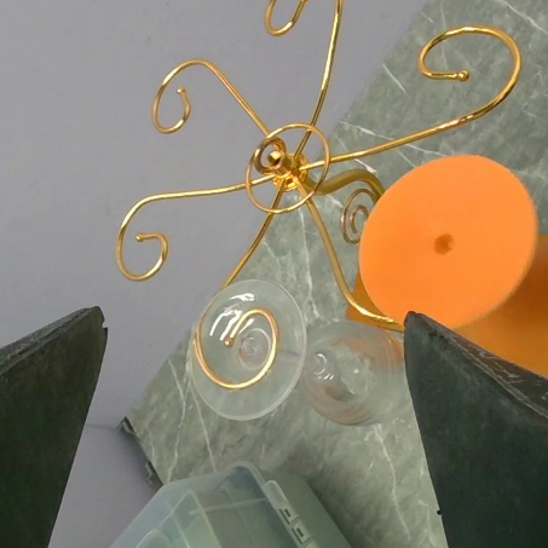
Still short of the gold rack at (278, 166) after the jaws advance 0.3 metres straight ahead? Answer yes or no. no
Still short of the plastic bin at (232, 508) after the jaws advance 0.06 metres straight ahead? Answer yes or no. no
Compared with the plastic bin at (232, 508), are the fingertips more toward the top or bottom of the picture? top
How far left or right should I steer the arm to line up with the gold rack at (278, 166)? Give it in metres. 0.008 metres right
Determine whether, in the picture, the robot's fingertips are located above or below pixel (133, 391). above
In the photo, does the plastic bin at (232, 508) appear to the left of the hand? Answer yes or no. yes
